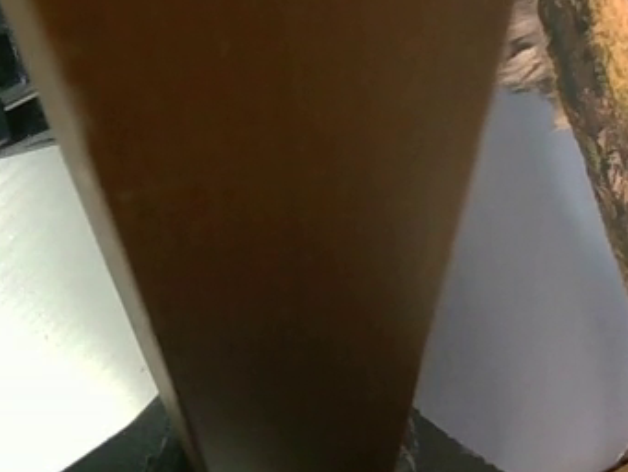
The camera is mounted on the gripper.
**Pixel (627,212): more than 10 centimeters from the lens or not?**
Yes

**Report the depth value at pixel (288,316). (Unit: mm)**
70 millimeters

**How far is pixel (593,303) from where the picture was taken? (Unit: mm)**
319 millimeters

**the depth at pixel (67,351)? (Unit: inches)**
10.4 inches

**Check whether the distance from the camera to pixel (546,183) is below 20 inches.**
Yes

